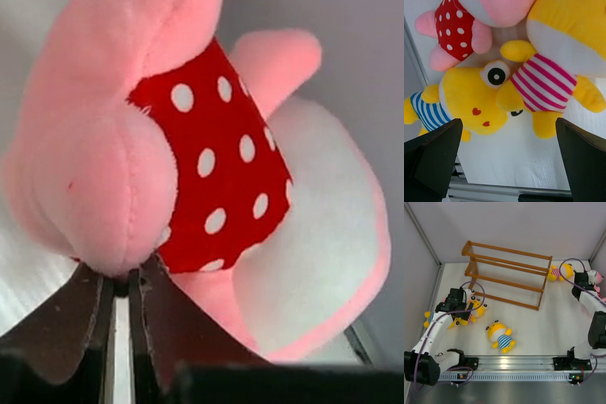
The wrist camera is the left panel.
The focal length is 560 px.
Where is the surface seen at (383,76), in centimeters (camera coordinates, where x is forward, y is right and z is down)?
(28.6, 8.9, -6.2)

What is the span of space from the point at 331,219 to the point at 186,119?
0.080m

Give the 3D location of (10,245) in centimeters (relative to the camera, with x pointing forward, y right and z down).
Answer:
(24.3, -8.5, 2.0)

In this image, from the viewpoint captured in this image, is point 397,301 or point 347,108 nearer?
point 347,108

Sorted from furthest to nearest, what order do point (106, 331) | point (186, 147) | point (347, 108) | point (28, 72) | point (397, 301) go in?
point (397, 301) > point (347, 108) > point (28, 72) > point (186, 147) > point (106, 331)

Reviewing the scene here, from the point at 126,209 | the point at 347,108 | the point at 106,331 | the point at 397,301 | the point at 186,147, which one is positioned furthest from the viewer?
the point at 397,301

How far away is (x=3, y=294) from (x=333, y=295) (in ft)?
0.454

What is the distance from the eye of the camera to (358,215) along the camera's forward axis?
0.703ft

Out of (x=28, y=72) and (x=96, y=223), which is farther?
(x=28, y=72)

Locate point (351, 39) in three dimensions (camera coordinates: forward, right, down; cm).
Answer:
(28.3, 7.4, -8.1)

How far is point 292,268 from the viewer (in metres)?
0.197

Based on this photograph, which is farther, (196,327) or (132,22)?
(132,22)

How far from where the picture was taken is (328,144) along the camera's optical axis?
21.6 centimetres

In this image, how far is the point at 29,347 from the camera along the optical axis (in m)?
0.075

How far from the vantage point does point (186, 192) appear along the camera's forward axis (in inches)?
6.05

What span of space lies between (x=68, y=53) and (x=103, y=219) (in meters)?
0.045

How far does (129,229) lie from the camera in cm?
11.3

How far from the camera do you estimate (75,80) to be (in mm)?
129

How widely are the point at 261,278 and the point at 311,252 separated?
0.071ft

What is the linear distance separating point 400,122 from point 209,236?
0.174 metres

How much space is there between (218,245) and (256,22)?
7.30 inches

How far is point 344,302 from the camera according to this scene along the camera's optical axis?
0.676ft

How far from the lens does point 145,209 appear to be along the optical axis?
114 mm
